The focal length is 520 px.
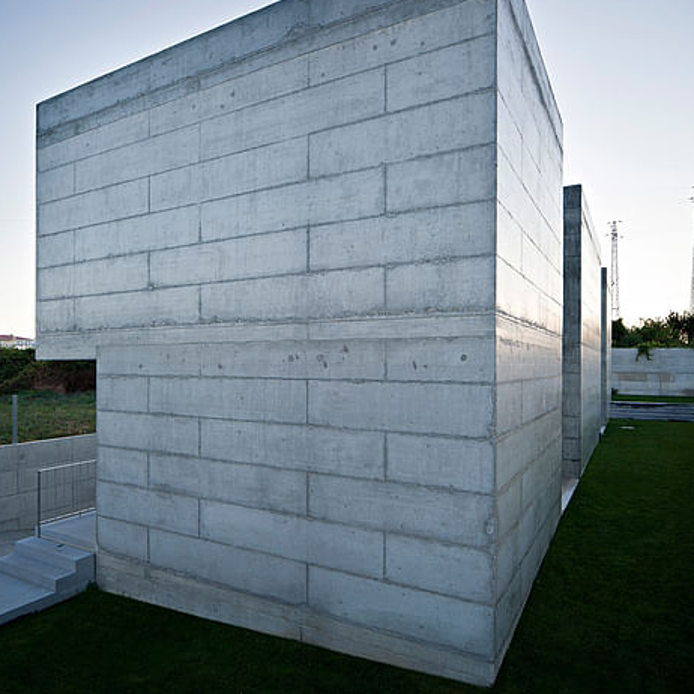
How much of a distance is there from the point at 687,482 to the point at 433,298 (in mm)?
9852

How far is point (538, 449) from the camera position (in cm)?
620

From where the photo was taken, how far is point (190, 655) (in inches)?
188

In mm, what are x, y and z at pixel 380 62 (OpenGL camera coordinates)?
(291, 2512, -4496)

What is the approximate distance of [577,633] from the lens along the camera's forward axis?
522cm

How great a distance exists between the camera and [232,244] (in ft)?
17.4

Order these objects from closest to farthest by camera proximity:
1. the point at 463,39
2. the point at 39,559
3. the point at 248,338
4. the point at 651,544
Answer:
the point at 463,39
the point at 248,338
the point at 39,559
the point at 651,544

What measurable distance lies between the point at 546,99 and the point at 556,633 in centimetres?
587

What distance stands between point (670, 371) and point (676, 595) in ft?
98.6

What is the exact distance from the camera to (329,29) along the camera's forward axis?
4.72 m

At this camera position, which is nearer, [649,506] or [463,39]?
[463,39]

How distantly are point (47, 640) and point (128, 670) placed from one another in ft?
3.65

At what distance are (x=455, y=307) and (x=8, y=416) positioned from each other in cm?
866

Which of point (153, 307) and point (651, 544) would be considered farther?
point (651, 544)

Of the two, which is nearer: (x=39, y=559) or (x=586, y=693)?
(x=586, y=693)

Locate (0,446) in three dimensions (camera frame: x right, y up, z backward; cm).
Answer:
(-595, -169, -882)

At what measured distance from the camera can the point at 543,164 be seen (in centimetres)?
621

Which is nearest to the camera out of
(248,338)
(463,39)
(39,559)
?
(463,39)

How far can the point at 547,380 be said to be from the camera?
22.4ft

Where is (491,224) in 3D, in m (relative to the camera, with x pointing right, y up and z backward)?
(1.12, 0.96, -4.07)

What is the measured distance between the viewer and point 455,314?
4203 mm

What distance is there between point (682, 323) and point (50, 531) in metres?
59.0

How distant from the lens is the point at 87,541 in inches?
259
